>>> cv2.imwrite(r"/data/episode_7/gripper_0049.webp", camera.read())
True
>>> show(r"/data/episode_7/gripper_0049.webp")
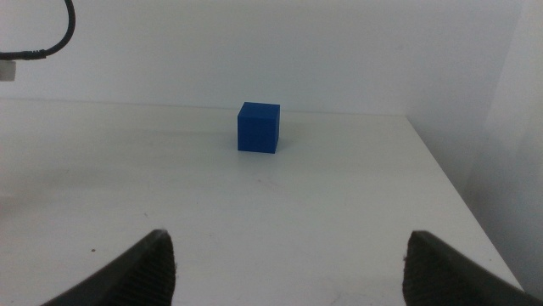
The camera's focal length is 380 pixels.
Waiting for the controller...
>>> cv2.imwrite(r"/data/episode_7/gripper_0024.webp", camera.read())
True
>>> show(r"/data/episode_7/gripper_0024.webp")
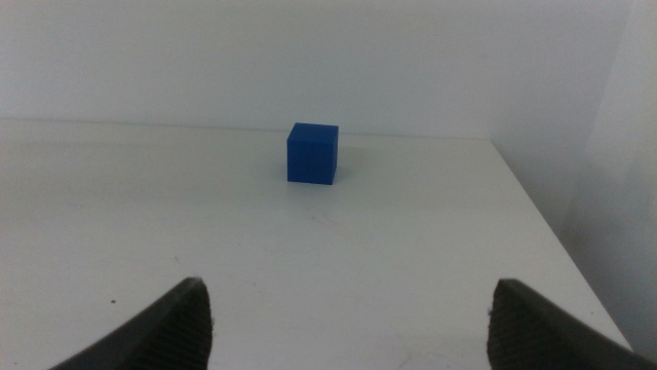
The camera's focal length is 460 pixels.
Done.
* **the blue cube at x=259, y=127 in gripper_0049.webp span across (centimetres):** 5.3
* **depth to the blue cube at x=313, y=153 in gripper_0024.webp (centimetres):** 48.9
